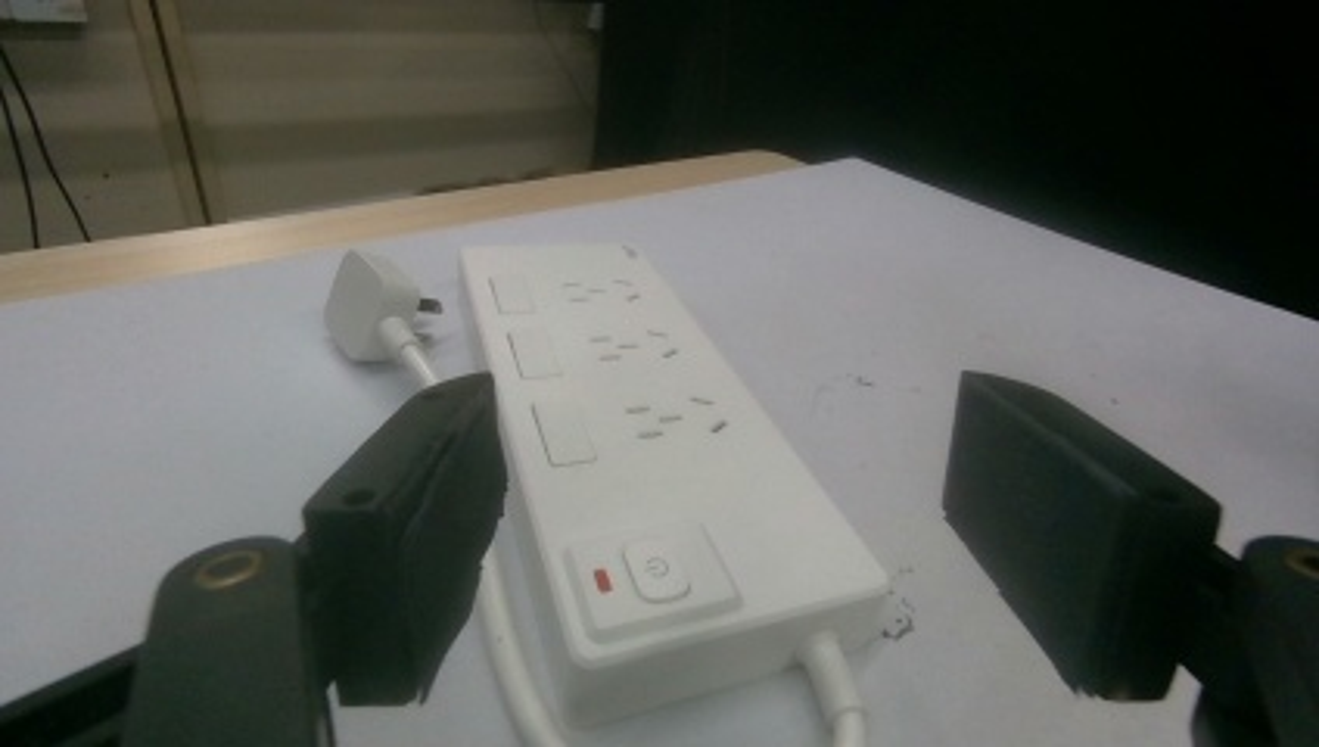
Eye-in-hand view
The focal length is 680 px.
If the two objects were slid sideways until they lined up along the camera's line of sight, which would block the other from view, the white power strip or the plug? the white power strip
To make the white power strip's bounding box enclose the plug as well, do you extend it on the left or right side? left
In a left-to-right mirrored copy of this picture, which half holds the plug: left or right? right
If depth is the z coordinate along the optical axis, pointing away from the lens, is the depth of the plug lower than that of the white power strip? no
